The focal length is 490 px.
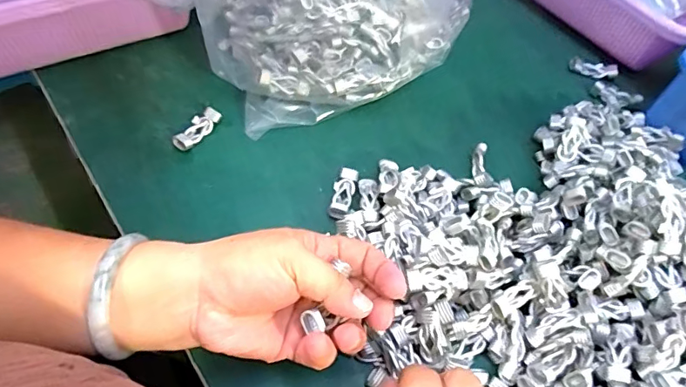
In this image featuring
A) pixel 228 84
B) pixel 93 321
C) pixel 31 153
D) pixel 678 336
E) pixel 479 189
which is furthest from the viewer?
pixel 31 153

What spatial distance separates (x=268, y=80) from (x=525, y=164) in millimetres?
233

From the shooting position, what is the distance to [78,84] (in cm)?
42.4

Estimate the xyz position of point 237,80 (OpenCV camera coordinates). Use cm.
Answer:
(-9.2, -9.8, 42.8)

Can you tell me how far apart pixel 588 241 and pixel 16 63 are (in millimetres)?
468

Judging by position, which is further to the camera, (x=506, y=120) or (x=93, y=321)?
(x=506, y=120)

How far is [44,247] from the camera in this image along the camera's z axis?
0.263 m

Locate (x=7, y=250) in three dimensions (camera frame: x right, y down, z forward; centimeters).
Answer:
(-17.6, 3.0, 25.7)

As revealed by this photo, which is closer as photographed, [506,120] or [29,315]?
[29,315]

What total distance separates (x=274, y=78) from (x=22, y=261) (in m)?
0.231

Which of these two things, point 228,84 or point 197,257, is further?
point 228,84

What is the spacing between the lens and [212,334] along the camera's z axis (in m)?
0.252

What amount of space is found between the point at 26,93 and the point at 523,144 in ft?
3.857

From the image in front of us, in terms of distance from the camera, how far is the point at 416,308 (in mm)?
320

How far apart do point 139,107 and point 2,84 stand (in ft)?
2.994

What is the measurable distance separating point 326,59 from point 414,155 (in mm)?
112

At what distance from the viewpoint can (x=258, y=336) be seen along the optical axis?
0.854 feet

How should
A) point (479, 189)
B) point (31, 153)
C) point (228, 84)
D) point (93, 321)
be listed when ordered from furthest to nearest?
1. point (31, 153)
2. point (228, 84)
3. point (479, 189)
4. point (93, 321)

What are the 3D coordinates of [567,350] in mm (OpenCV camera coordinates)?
(147, 103, 321)

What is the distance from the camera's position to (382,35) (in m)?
0.438

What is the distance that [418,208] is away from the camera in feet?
1.192

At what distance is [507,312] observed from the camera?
0.326 m

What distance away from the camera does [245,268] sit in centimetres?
24.7
